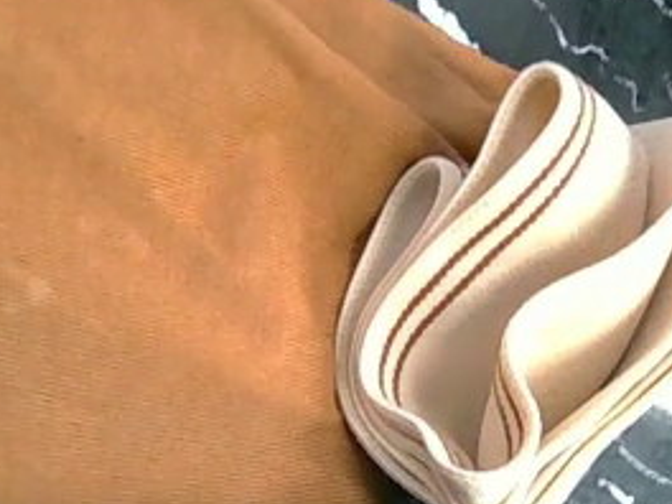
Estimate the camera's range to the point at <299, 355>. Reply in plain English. Somewhere near 0.128 m.
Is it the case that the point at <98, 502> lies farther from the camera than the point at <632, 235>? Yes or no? no
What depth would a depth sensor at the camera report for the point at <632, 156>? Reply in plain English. I'd say 0.136 m.
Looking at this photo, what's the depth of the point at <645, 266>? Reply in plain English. Somewhere near 0.127 m.
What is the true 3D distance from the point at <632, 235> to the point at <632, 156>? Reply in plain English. The distance is about 0.011 m.
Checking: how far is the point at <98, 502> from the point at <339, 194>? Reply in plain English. About 0.052 m, straight-line.
